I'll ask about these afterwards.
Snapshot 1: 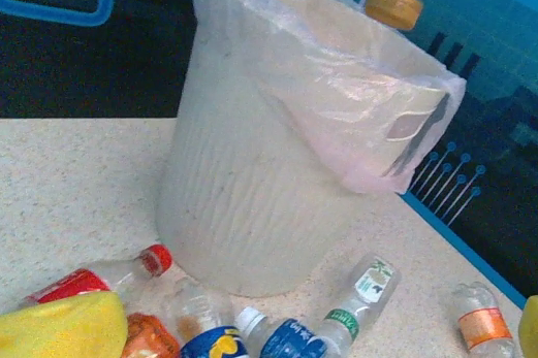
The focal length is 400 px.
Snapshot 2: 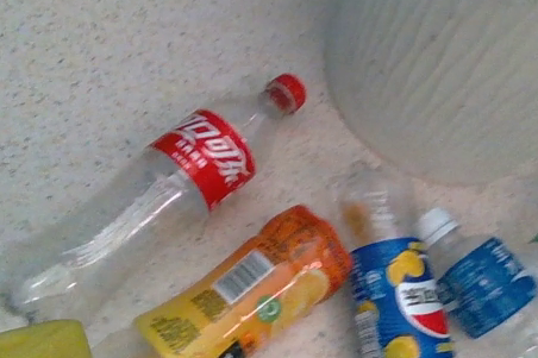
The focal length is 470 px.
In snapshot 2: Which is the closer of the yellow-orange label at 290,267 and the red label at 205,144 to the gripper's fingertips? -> The yellow-orange label.
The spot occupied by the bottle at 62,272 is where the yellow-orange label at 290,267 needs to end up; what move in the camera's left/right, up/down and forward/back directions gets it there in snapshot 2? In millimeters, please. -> Left by 128 millimetres, down by 1 millimetre, back by 12 millimetres.
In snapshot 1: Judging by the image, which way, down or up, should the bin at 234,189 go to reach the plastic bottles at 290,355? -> Down.
